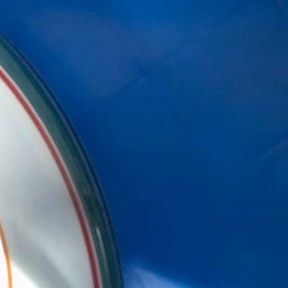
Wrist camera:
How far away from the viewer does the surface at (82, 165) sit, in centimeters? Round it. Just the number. 9
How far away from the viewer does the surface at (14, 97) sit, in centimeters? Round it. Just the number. 9
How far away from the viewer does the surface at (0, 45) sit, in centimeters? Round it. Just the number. 9
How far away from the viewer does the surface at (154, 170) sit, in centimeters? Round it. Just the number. 12
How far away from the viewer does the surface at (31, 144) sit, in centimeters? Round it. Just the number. 9
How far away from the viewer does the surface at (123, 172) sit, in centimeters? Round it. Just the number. 12
